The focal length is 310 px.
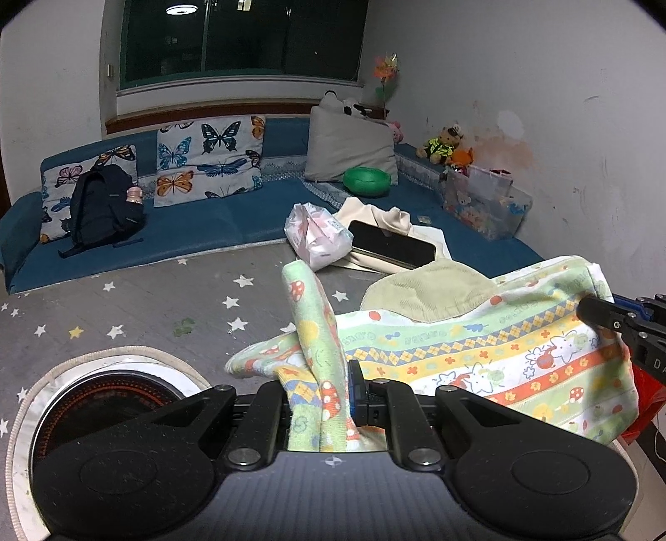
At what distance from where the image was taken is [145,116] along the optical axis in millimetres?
1459

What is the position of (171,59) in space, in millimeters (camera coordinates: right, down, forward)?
(-1259, -1789, 1616)

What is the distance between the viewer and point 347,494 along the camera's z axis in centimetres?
4.8

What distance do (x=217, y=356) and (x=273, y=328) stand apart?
8.3 centimetres

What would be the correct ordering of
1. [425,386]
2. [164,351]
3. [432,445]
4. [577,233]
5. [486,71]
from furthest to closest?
[486,71] > [577,233] > [164,351] > [425,386] > [432,445]

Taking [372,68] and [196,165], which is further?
[372,68]

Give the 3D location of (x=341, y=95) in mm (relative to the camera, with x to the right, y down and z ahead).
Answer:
(60, -1697, 2275)

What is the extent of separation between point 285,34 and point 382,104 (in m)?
1.049

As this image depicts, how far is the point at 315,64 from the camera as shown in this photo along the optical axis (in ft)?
7.047

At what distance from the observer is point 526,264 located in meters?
1.252

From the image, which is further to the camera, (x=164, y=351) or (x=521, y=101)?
(x=521, y=101)

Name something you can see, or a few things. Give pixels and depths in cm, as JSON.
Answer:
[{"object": "phone", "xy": [391, 244], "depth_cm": 53.8}, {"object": "plastic bag", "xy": [316, 237], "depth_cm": 46.4}, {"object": "star-print mat", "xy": [125, 300], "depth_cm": 39.0}, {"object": "cream garment", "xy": [383, 217], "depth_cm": 56.2}, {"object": "printed cloth", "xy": [479, 358], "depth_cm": 18.8}, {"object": "beige garment", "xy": [425, 291], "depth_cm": 24.5}]

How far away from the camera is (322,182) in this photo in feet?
5.785

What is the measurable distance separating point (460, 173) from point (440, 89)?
0.771m

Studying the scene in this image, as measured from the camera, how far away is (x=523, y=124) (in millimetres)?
1231

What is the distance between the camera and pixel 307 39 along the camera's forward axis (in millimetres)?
1977

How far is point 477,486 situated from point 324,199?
5.272 feet

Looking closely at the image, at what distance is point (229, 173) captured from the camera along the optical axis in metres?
1.511
